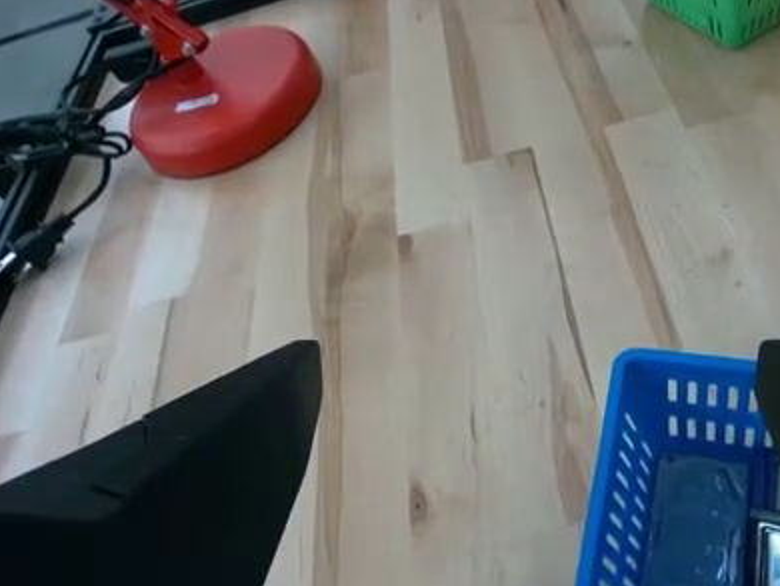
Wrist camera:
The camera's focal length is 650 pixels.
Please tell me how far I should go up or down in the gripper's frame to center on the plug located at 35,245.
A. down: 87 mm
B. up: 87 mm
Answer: A
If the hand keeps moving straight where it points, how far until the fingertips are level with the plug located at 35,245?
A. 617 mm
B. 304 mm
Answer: B
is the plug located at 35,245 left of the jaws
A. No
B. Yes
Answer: B
